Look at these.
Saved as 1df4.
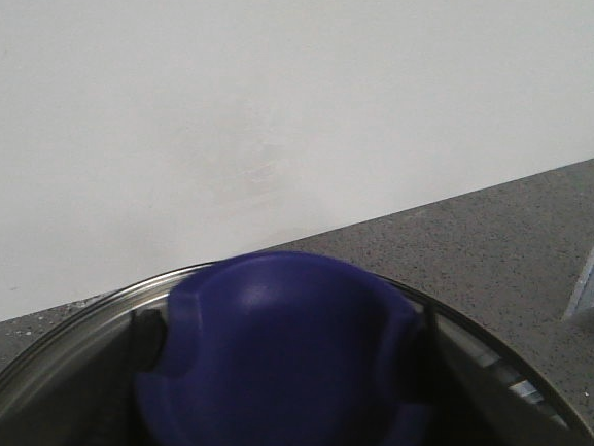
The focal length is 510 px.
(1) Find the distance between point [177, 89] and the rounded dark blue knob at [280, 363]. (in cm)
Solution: 26.2 cm
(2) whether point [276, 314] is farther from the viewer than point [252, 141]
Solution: no
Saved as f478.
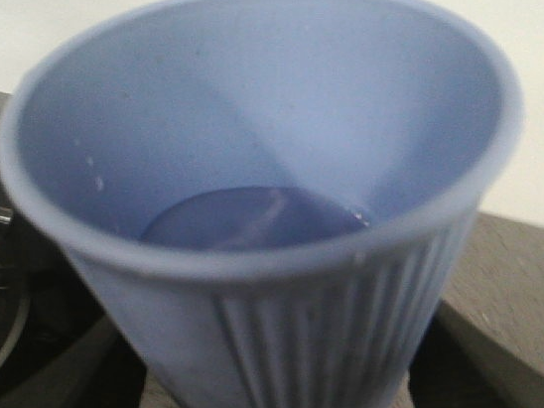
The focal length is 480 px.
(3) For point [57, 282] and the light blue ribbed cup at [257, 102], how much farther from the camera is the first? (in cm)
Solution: 20.1 cm
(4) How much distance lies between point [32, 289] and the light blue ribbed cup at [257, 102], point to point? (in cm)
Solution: 25.2 cm
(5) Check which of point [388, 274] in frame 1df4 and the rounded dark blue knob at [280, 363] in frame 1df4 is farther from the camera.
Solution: point [388, 274] in frame 1df4
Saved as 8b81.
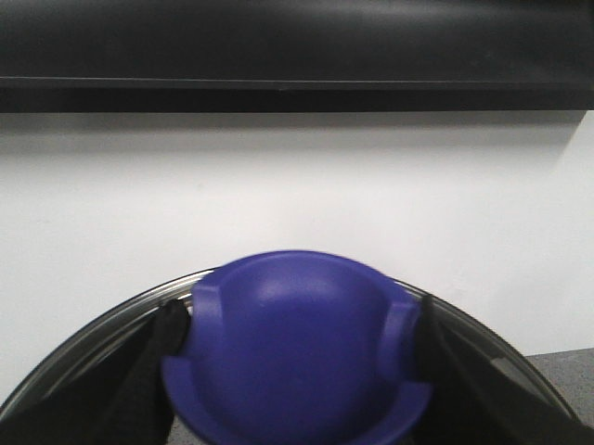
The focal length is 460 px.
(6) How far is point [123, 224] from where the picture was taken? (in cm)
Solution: 39.4 cm
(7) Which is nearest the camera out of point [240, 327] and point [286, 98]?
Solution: point [240, 327]
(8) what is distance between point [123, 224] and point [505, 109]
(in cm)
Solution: 32.6 cm
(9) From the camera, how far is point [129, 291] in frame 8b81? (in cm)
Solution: 41.9 cm
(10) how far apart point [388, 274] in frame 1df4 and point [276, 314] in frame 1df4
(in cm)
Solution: 29.8 cm
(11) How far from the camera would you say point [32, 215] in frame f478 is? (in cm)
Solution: 7.5 cm
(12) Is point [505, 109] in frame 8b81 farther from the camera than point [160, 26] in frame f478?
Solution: yes
